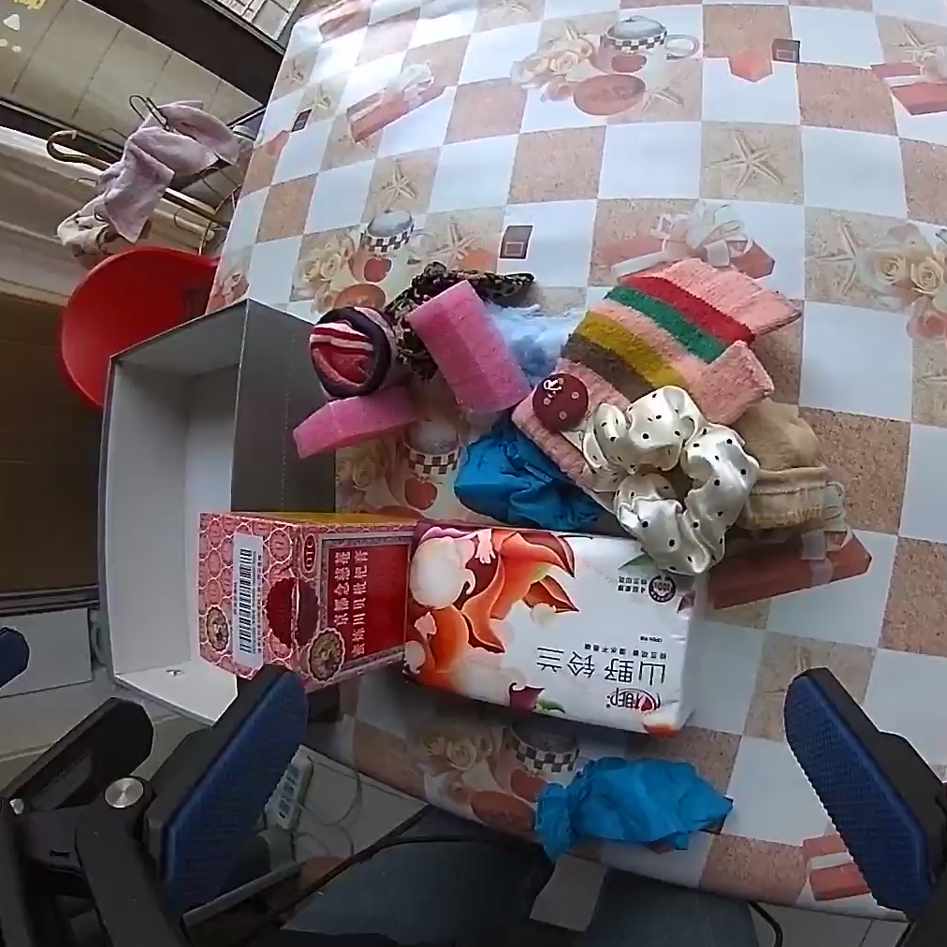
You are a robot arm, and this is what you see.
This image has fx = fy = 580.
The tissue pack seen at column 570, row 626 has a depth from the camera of 27.2 cm.
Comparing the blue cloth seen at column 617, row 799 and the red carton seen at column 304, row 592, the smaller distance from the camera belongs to the red carton.
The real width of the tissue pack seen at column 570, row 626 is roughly 9.2 cm.
